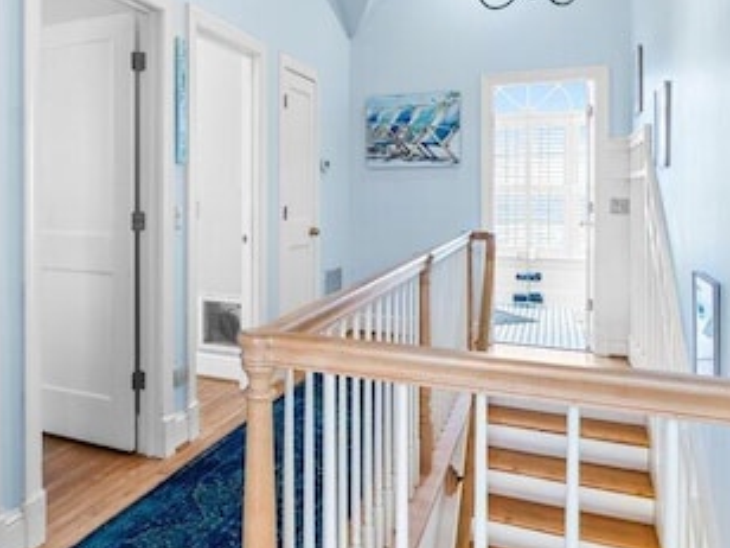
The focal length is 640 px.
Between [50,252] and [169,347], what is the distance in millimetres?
785

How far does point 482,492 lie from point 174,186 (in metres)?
2.13

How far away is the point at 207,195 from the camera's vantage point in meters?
4.07

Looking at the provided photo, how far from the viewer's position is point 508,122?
7783 millimetres

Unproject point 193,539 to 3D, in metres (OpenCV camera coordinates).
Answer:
(-0.62, 0.92, 2.28)

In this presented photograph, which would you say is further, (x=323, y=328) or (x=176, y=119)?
(x=176, y=119)

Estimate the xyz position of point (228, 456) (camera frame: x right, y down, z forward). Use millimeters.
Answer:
(-657, 831, 2998)

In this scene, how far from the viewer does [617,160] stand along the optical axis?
5.10 meters

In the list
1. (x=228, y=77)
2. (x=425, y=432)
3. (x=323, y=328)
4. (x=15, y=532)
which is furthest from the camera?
(x=228, y=77)

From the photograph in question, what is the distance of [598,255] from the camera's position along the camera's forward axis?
5.23m

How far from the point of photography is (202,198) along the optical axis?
13.4 ft

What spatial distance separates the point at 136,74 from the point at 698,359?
260cm

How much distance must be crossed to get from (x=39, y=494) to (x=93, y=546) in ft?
0.85

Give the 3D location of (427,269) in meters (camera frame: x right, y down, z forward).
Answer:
(0.21, -0.03, 2.47)

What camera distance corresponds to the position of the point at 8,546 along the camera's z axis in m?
2.01

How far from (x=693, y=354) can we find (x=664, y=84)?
145 cm

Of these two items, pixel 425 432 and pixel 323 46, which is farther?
pixel 323 46

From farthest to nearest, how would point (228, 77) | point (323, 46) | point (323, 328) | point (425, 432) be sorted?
point (323, 46), point (228, 77), point (425, 432), point (323, 328)

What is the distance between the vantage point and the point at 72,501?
96.5 inches

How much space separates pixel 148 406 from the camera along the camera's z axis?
288cm

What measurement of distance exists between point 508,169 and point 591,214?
2576 mm

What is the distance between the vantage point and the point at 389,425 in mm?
2125

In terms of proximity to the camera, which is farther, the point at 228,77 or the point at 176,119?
the point at 228,77
